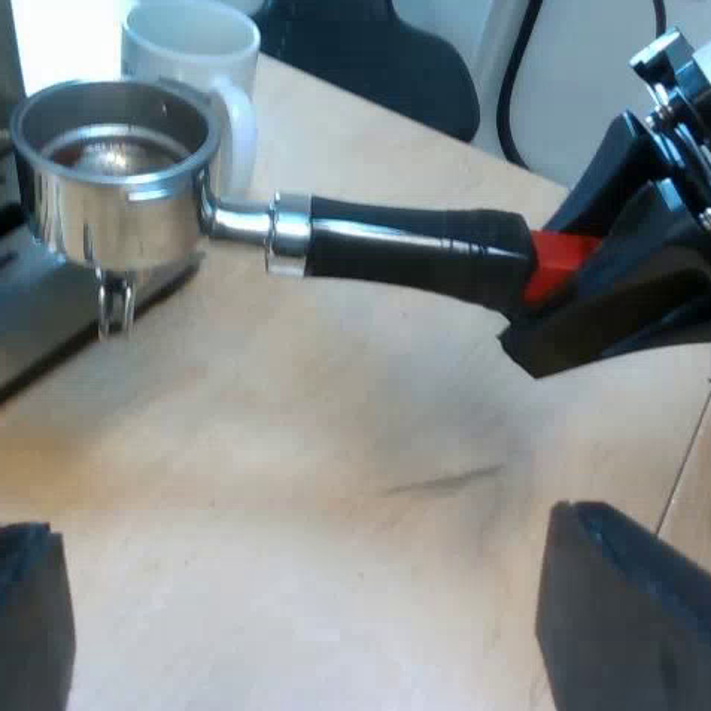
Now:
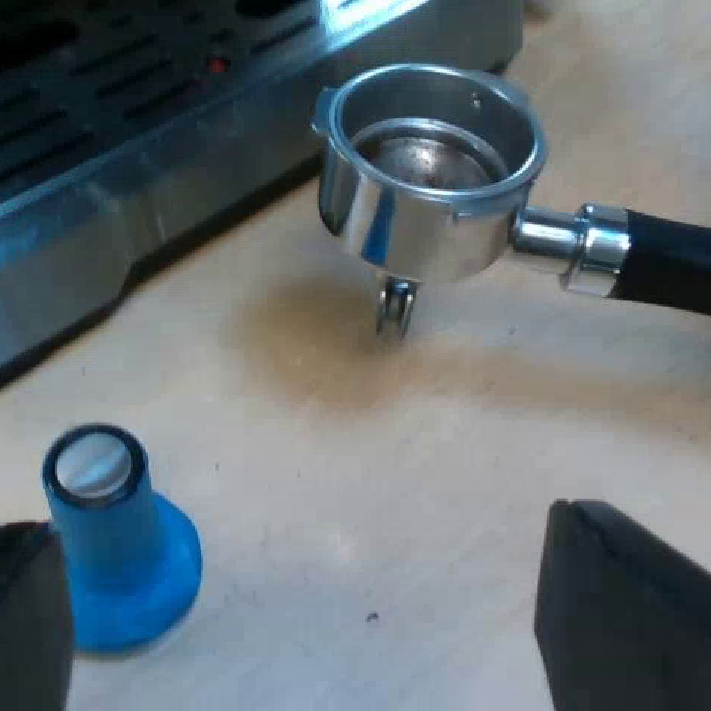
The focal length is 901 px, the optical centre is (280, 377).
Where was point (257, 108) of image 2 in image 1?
out of view
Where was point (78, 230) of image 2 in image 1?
out of view
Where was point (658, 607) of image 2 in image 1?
on the gripper
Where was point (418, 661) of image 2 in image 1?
out of view
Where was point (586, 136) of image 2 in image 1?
[267, 322]
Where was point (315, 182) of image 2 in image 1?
[33, 386]
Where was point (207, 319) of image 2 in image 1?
out of view
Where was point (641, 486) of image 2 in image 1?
[324, 626]
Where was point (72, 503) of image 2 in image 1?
out of view
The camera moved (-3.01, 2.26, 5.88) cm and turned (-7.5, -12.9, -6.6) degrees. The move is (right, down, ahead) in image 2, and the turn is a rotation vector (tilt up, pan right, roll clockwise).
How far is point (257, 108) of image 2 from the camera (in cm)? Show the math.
In image 1: out of view, so can't triangulate
Depth by eye ~ 33.4 cm
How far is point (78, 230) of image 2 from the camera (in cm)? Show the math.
In image 1: out of view, so can't triangulate
Depth by eye ~ 29.5 cm
